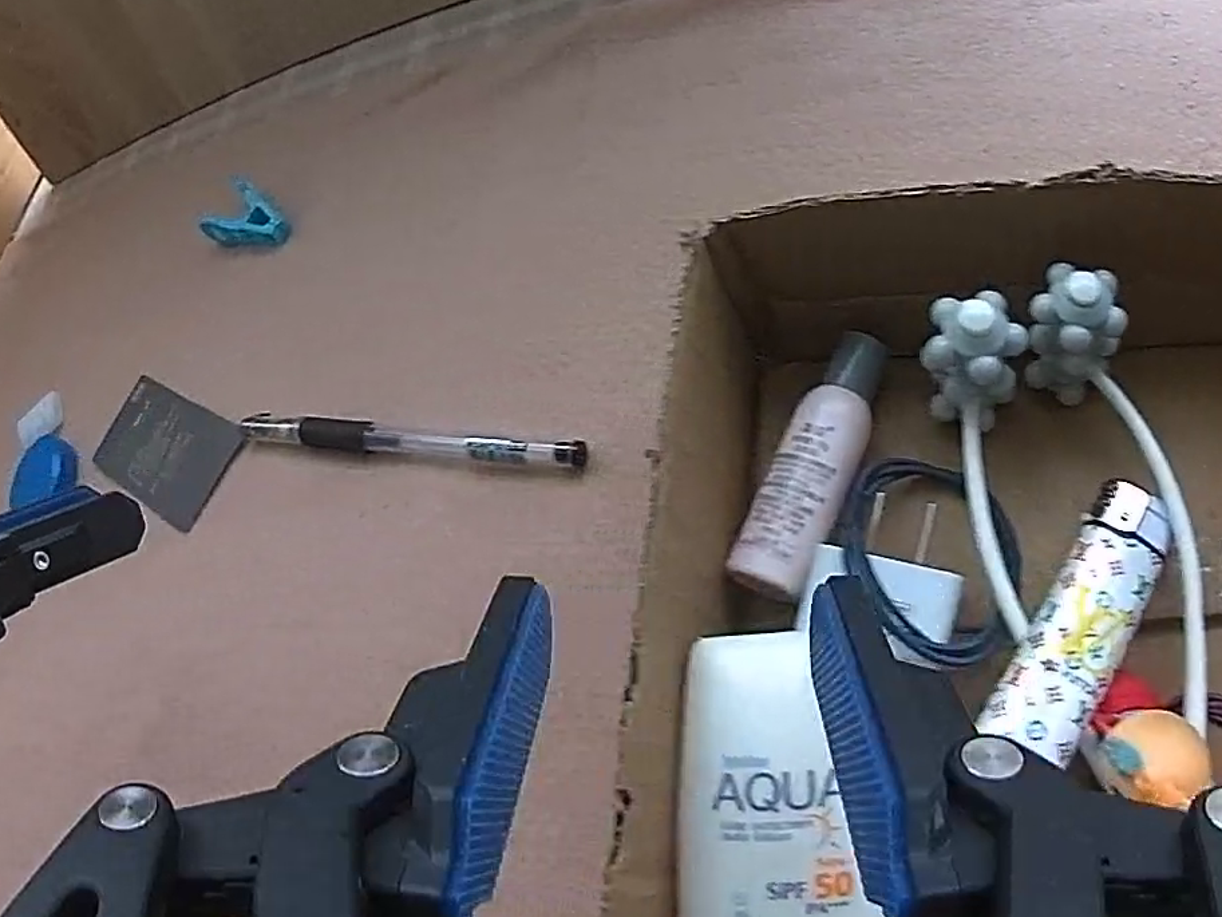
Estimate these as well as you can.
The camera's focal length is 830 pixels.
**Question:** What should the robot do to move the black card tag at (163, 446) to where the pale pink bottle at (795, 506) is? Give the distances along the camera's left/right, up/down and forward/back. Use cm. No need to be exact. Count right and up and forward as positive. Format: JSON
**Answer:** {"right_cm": 25, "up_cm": 0, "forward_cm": -11}

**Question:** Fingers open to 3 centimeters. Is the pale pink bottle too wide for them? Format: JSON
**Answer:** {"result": false}

